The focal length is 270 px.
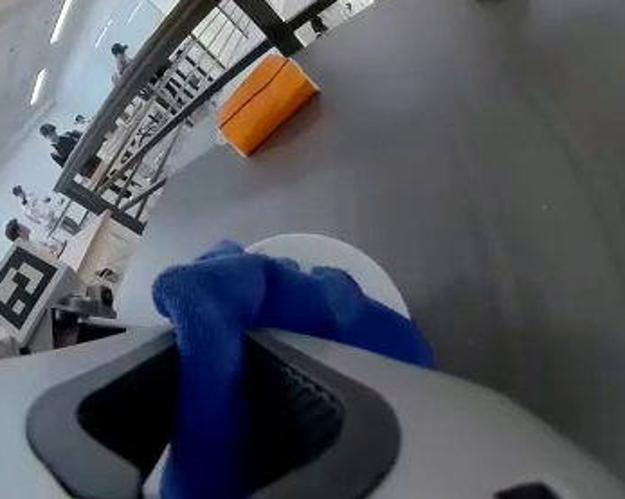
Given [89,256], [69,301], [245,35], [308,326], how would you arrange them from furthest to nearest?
1. [245,35]
2. [89,256]
3. [69,301]
4. [308,326]

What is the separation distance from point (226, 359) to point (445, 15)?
46.1 centimetres

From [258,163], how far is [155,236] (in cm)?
27.6

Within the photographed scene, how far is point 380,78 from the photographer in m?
0.322

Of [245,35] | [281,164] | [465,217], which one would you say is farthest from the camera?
[245,35]

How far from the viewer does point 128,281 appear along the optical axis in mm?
476

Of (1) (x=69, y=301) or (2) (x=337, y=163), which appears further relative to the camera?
(2) (x=337, y=163)

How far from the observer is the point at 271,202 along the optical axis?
343mm

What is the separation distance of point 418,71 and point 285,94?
0.589 ft

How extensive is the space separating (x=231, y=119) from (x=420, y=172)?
0.267 m

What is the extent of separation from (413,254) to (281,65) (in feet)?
0.983

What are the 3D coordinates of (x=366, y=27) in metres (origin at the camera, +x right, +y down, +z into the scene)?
(0.118, -0.364, 0.387)

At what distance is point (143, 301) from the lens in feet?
1.356

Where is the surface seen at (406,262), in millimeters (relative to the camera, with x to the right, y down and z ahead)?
(75, 11, 228)

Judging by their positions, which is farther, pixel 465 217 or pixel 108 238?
pixel 108 238

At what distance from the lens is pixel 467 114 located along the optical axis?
0.239m

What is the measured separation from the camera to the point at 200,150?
21.88 inches

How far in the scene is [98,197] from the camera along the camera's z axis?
113.7cm

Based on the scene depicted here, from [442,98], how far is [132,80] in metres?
0.795

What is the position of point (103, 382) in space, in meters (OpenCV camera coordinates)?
(-0.052, 0.039, 0.057)

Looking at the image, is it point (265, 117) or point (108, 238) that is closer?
point (265, 117)

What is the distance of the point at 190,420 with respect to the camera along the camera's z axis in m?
0.082

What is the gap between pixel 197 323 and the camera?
85 millimetres
